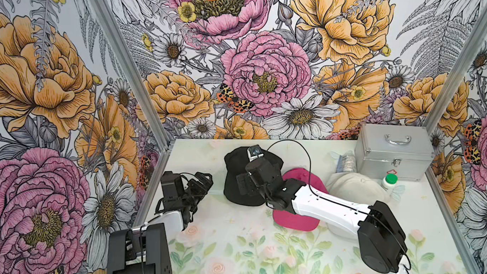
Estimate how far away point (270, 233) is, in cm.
95.4
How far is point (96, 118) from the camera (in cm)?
82.1
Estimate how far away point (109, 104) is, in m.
0.887
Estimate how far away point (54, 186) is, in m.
0.668
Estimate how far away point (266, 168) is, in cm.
69.0
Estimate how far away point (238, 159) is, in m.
1.020
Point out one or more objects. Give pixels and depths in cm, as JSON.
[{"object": "white blue tube package", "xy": [347, 163], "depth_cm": 113.5}, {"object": "white bottle green lid", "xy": [390, 180], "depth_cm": 98.2}]
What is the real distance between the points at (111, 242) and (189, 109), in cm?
76.5
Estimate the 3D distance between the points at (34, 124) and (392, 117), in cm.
120.0
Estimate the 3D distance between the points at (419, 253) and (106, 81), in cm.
118.0
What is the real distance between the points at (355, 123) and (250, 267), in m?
0.755
